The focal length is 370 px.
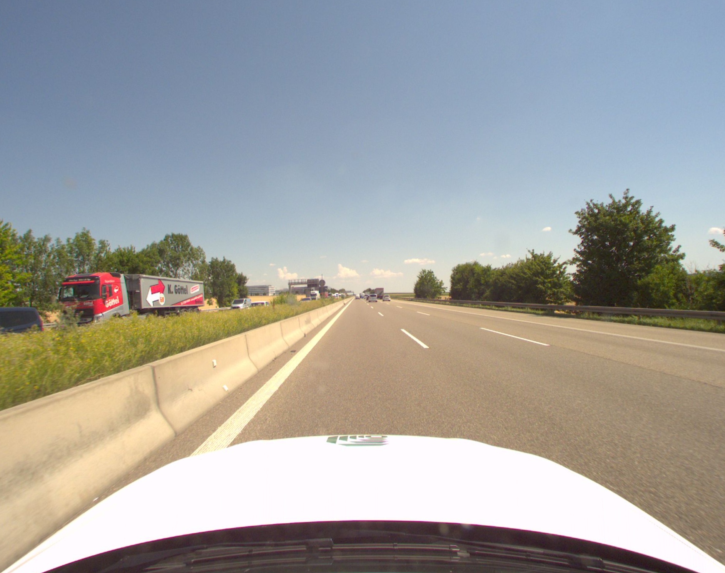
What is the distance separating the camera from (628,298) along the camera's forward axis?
23.4 meters

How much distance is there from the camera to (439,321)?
71.5 ft

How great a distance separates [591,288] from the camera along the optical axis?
25911 millimetres

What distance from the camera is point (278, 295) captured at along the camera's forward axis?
70.3 ft

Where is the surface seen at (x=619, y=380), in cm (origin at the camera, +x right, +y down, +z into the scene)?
(443, 162, 657)

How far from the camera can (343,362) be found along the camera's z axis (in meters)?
8.62

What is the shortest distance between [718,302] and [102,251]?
43948mm

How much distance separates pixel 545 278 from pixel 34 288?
41.7 metres

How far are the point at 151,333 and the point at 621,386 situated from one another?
7582 millimetres

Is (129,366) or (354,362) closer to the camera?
(129,366)

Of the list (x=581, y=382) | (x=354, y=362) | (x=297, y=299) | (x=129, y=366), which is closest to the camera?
(x=129, y=366)

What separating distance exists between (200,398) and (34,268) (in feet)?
106

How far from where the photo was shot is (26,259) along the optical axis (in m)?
26.5

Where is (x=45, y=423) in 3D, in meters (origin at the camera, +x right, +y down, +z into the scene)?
(-2.30, 0.98, 2.62)

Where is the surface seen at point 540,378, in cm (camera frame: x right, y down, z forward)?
(320, 165, 682)

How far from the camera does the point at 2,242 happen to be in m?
24.9

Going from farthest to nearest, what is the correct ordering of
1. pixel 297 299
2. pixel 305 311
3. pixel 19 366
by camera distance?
pixel 297 299 > pixel 305 311 > pixel 19 366

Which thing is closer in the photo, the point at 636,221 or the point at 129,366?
the point at 129,366

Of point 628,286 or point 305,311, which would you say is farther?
point 628,286

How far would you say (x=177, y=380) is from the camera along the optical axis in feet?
15.0

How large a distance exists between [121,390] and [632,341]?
13.6 meters

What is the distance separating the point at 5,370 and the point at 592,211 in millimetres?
29922

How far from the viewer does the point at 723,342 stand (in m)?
11.4
